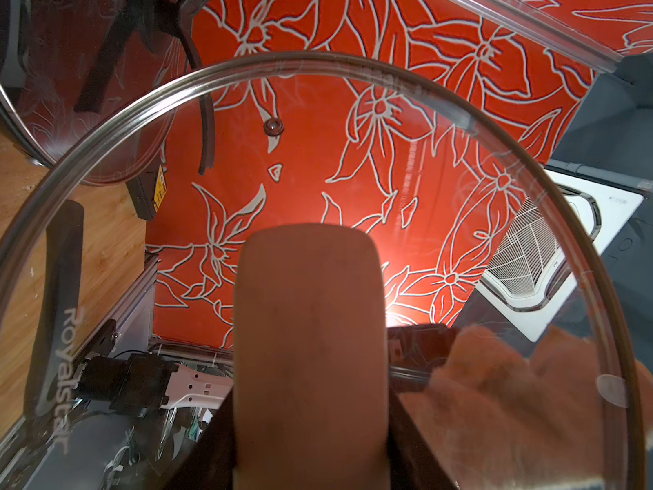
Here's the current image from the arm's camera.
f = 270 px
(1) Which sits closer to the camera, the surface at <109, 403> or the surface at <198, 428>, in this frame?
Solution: The surface at <109, 403>.
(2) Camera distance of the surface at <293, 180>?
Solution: 66.9 centimeters.
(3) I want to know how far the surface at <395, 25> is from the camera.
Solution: 55.4 centimeters.
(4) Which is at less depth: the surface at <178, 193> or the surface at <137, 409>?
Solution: The surface at <137, 409>.
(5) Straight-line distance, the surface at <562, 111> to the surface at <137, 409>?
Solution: 106.5 centimeters.
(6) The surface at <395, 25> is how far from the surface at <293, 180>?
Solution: 36.7 centimeters.
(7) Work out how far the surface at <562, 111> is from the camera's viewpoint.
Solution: 67.3 centimeters.
